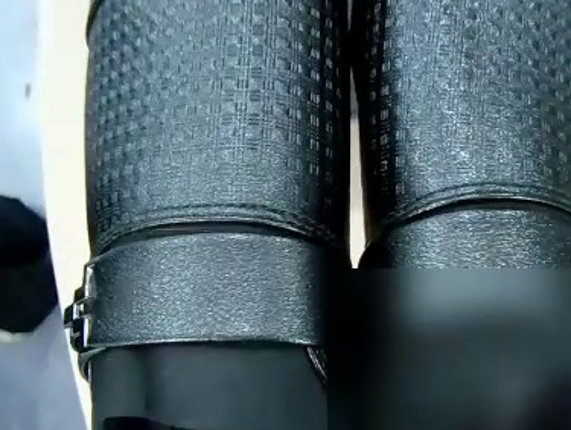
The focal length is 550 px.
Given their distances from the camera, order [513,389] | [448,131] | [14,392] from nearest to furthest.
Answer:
1. [513,389]
2. [448,131]
3. [14,392]

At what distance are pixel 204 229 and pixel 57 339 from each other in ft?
4.645

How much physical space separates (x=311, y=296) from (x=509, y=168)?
0.048 m

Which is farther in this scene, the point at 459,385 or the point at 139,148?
the point at 139,148

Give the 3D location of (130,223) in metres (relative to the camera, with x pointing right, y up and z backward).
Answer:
(-0.033, -0.002, -0.115)

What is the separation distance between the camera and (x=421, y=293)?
0.097 metres

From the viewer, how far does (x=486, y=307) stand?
0.092 meters

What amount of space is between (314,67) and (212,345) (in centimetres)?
6.6

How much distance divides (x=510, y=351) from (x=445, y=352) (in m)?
0.012

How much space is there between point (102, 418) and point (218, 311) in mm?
38

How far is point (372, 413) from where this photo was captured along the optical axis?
93 millimetres

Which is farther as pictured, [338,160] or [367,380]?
[338,160]

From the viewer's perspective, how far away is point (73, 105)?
42.1 cm

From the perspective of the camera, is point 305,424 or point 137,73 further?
point 137,73

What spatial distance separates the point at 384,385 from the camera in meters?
0.094

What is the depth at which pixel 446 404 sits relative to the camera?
0.088 m

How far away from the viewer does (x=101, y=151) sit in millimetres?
126

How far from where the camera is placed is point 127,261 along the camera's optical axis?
0.111m

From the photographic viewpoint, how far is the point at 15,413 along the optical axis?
136.5cm

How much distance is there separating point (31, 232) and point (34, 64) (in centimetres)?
49.9

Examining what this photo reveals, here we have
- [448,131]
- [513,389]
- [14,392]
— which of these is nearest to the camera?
[513,389]

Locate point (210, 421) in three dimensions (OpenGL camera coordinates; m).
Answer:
(-0.015, -0.038, -0.097)

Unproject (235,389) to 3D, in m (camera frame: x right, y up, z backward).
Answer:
(-0.010, -0.032, -0.098)
